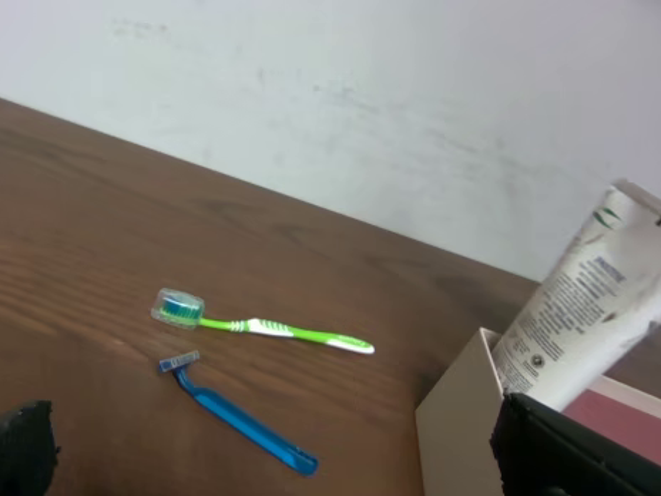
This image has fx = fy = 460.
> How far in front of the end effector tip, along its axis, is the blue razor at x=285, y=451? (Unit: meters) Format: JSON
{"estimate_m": 0.132}
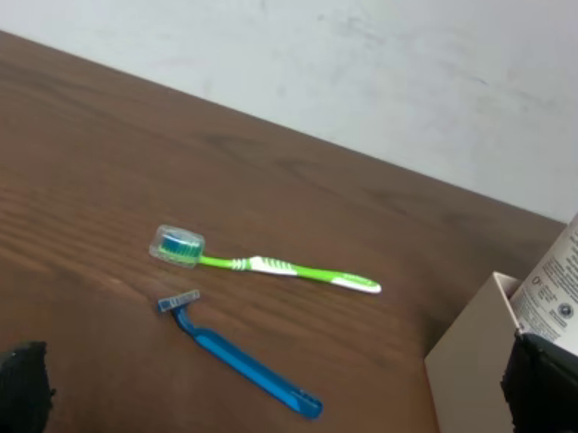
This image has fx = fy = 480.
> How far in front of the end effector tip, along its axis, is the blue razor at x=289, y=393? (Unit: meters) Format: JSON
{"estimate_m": 0.129}
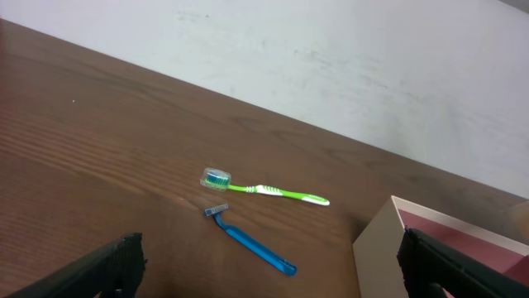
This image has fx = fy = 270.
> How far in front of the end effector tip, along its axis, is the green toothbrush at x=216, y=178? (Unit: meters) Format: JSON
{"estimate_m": 0.220}
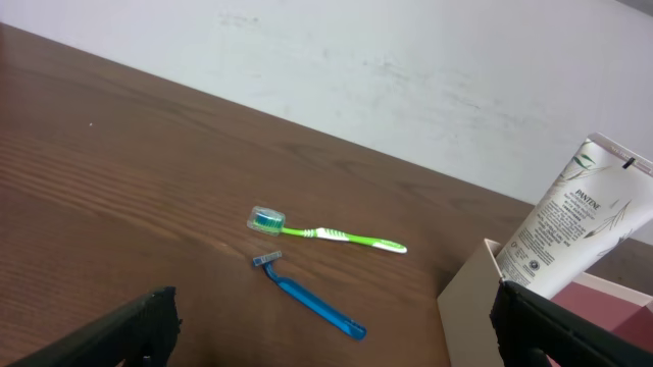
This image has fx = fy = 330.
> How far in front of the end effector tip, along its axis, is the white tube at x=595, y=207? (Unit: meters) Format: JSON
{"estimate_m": 0.128}
